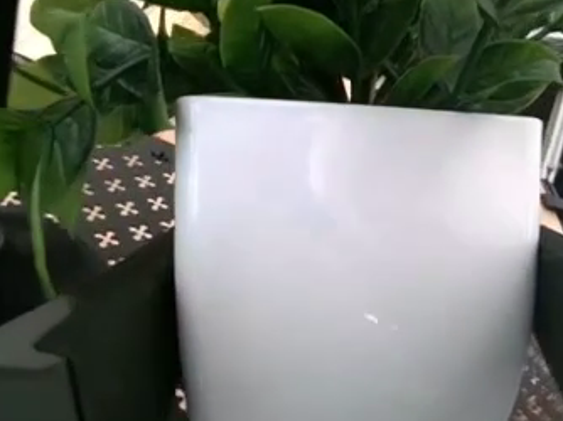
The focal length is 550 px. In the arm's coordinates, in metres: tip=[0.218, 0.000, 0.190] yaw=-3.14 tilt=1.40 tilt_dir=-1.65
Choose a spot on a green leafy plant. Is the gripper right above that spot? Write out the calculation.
Green leafy plant: at (346, 2)
Going straight down, the gripper lands at: (365, 255)
Offset right in the image ~ -0.024 m
Offset up in the image ~ 0.006 m
Image right, in the arm's axes = (cos(yaw), sin(yaw)) = (cos(-3.14), sin(-3.14)) = (-1.000, -0.002)
Image up, in the arm's axes = (-sin(yaw), cos(yaw)) = (0.002, -1.000)
Move = offset right * image right + offset up * image up = -0.024 * (-1.000, -0.002) + 0.006 * (0.002, -1.000) = (0.024, -0.006) m
Target = tip + move = (0.218, 0.000) + (0.024, -0.006) = (0.242, -0.006) m
Length of the move = sqrt(0.024**2 + (-0.006)**2) = 0.025 m
Lined up (within 0.02 m)? 0.025 >= 0.02, so no
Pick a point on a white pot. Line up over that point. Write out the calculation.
White pot: at (356, 207)
Going straight down, the gripper lands at: (365, 255)
Offset right in the image ~ -0.015 m
Offset up in the image ~ -0.022 m (measured parallel to the ground, though from here the point appears above the landing spot)
Image right, in the arm's axes = (cos(yaw), sin(yaw)) = (cos(-3.14), sin(-3.14)) = (-1.000, -0.002)
Image up, in the arm's axes = (-sin(yaw), cos(yaw)) = (0.002, -1.000)
Move = offset right * image right + offset up * image up = -0.015 * (-1.000, -0.002) + (-0.022) * (0.002, -1.000) = (0.015, 0.022) m
Target = tip + move = (0.218, 0.000) + (0.015, 0.022) = (0.233, 0.022) m
Length of the move = sqrt(0.015**2 + 0.022**2) = 0.027 m
Lined up before moving (within 0.02 m)? 0.027 >= 0.02, so no
